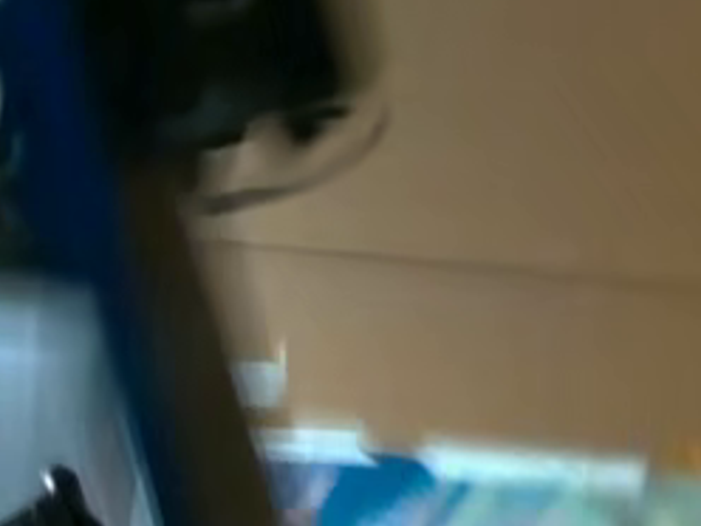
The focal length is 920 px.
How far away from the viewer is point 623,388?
0.919 meters

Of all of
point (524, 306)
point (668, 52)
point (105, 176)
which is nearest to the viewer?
point (105, 176)

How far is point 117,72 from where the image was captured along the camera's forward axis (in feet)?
0.603

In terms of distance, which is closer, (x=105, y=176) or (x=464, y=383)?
(x=105, y=176)

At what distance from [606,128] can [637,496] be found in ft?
1.335

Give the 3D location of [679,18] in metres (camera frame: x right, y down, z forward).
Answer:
(0.296, -0.220, 0.779)

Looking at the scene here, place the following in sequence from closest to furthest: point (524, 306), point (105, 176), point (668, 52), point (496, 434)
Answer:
point (105, 176), point (668, 52), point (524, 306), point (496, 434)

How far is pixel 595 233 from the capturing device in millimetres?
867

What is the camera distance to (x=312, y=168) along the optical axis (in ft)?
2.990

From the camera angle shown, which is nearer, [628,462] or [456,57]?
[456,57]

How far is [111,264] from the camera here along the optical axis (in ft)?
0.567

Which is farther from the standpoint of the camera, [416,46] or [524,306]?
[524,306]

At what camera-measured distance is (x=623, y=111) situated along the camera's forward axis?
0.820 m

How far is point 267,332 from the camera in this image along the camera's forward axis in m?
0.986

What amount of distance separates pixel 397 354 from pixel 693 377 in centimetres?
30.5

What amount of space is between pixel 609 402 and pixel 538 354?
9.0 centimetres

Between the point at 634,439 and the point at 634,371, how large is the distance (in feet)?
0.260

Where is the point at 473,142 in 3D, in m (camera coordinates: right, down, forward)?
(0.118, -0.114, 0.863)

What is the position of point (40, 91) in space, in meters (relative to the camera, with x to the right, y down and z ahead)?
(-0.054, -0.031, 0.176)

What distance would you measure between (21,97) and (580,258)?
756mm

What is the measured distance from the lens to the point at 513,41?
822mm

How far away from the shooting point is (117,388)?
0.166 m

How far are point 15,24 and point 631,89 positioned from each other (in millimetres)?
719
